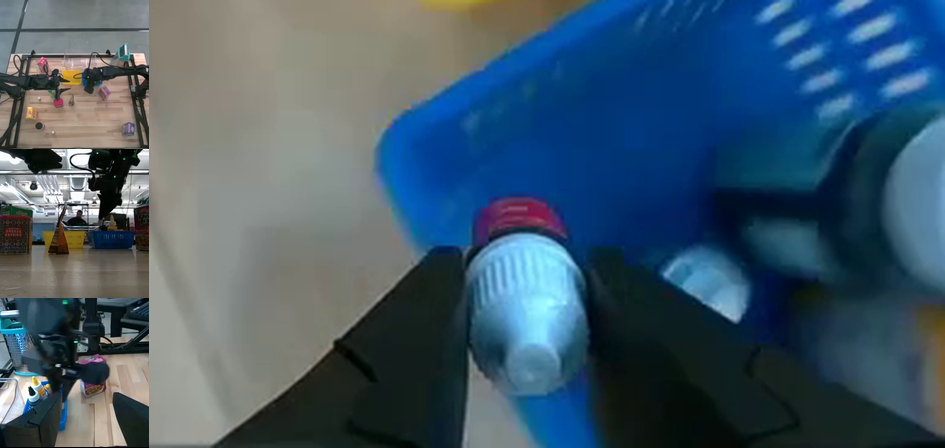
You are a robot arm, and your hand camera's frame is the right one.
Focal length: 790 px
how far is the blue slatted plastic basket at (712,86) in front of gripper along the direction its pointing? 10.4 centimetres
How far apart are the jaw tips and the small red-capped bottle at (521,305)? 1.8 centimetres
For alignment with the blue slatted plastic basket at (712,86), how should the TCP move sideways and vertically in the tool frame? right by 5.4 centimetres, then up by 0.0 centimetres
